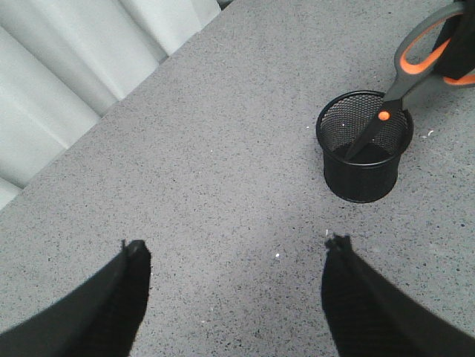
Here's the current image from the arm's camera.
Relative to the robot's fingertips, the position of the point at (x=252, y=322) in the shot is lower.
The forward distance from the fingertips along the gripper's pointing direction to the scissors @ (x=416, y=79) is 21.7 cm.
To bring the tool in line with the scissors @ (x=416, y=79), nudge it right.
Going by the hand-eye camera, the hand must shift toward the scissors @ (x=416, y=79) up.
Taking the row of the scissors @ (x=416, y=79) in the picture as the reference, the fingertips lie below it.
